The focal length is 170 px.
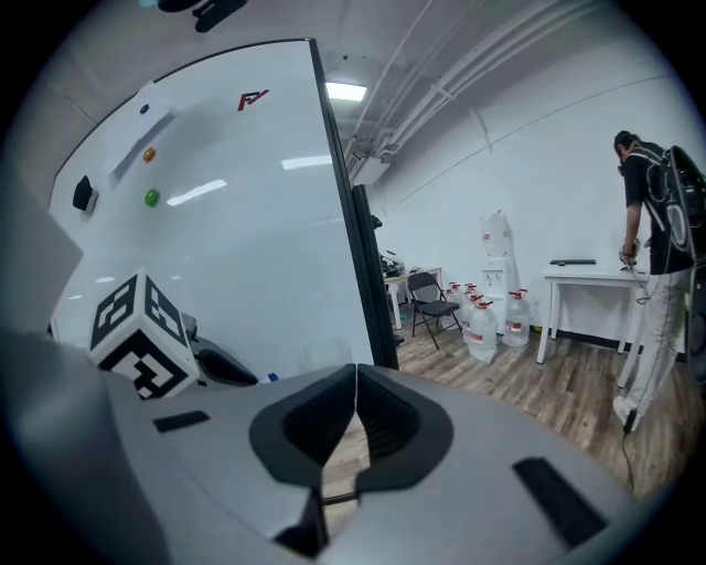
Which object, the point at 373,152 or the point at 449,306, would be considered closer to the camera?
the point at 449,306

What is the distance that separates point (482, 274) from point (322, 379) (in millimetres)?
2235

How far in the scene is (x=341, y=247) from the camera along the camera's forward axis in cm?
24.9

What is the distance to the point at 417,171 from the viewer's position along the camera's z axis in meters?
2.478

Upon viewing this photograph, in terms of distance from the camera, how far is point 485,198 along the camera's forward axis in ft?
5.192

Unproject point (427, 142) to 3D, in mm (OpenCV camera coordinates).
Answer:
(1144, -2220, 2090)

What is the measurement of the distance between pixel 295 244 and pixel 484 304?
1.724 m

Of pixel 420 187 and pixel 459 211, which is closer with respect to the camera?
pixel 459 211

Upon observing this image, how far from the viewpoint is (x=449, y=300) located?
6.779ft

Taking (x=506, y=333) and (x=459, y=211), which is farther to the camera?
(x=459, y=211)

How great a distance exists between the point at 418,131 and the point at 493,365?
11.286ft

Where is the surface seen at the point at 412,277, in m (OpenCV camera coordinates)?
(0.724, -0.054, 2.088)

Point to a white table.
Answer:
[597, 273]

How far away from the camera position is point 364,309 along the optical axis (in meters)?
0.260

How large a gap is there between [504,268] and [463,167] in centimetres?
141.5

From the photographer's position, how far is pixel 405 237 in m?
3.182

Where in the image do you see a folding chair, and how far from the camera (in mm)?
(432, 305), 1942 mm

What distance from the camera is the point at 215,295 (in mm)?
205

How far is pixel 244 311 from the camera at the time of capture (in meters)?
0.218
